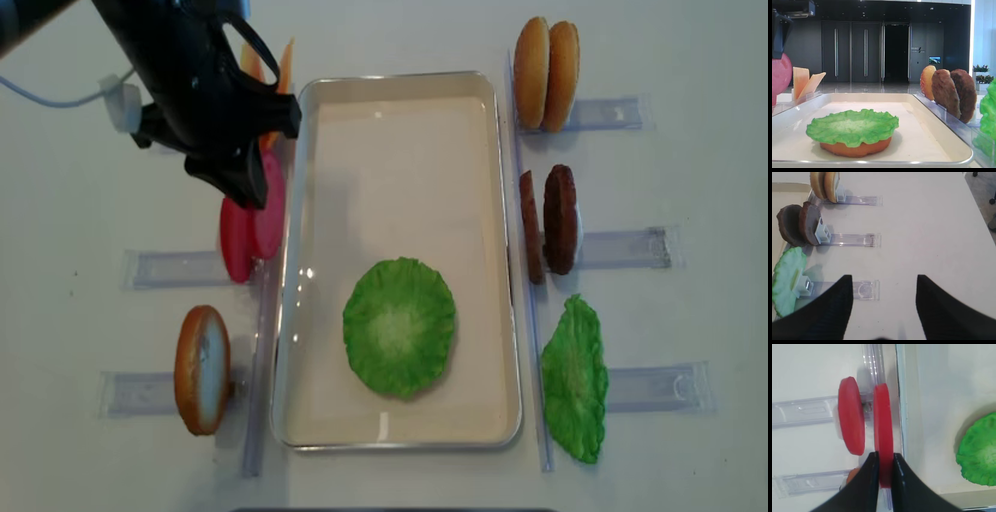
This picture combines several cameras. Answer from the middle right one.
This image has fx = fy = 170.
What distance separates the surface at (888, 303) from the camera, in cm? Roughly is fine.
29cm
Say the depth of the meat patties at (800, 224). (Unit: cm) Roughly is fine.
29cm
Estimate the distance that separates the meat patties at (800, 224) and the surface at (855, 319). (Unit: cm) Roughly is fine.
18cm
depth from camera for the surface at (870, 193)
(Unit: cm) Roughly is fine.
48cm
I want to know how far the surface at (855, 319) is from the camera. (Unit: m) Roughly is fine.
0.28m
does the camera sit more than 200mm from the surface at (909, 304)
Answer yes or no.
yes
